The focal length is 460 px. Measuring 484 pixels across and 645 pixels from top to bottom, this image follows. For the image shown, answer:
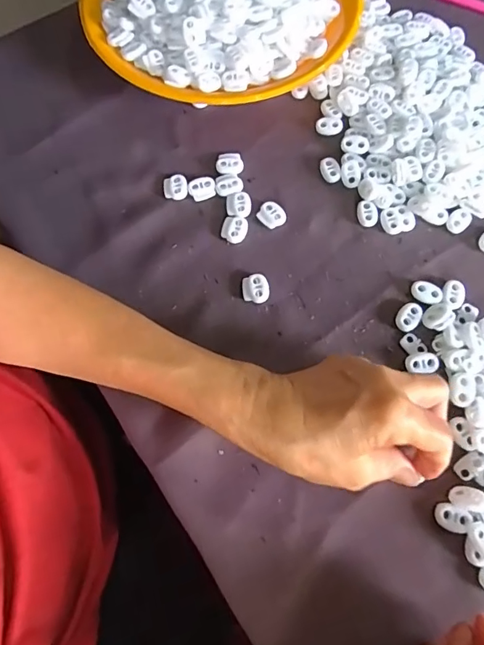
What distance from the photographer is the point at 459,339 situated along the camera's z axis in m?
0.316

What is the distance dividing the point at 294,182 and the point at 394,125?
0.322ft

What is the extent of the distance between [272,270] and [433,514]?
0.628ft

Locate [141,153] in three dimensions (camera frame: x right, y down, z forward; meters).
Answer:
(-0.085, -0.145, 0.379)

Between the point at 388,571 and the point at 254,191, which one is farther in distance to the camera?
the point at 254,191

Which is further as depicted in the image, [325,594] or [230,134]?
[230,134]

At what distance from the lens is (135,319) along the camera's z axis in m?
0.279

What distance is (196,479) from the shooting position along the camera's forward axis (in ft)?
0.992

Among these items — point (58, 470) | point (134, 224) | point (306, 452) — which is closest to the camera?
point (306, 452)

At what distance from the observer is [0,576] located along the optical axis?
0.910 feet

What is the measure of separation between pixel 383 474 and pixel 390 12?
16.62 inches

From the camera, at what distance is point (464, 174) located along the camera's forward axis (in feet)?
1.156

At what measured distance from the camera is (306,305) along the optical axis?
0.337 meters

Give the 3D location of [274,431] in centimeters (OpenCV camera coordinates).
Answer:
(1.7, 5.5, 24.4)

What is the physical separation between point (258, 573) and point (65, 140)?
35.6 cm

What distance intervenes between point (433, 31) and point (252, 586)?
1.561ft

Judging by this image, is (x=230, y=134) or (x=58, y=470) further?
(x=230, y=134)

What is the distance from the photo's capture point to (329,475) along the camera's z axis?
0.250m

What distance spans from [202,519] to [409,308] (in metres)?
0.198

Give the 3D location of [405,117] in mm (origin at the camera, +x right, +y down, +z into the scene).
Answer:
(137, -173, 367)

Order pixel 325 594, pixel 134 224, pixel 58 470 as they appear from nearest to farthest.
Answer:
pixel 325 594, pixel 58 470, pixel 134 224

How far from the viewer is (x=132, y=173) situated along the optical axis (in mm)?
372

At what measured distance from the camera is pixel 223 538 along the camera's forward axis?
294mm
